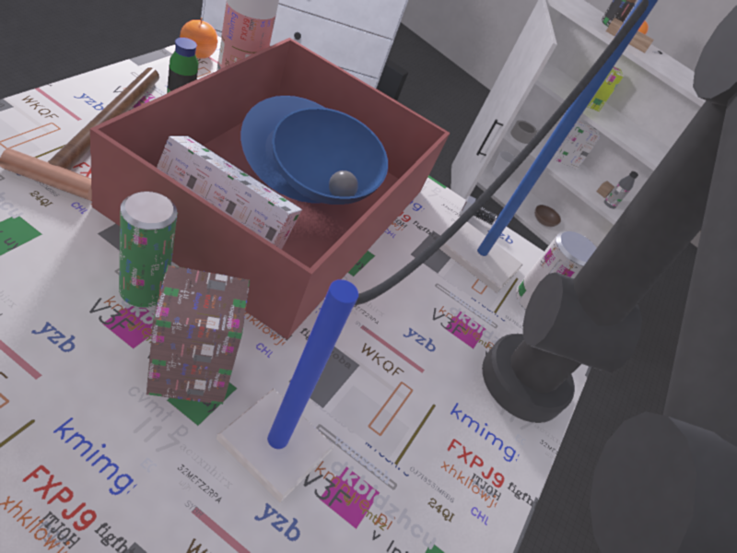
Comparing how far the hammer at pixel (76, 145) and the box at pixel (195, 335) are from the camera, the nearer is the box.
The camera is separated from the ball at pixel (343, 184) by 777 mm.
Going straight from the box at pixel (195, 335) to the hammer at pixel (76, 145) covers 396 mm.
Of the pair the spot at (520, 194) and the can at pixel (145, 247), the one farther out is the spot at (520, 194).
The spot at (329, 16) lies at roughly 2103 mm from the camera.
As the crow flies, the can at pixel (145, 247) to the ball at pixel (343, 184) is 284 mm.
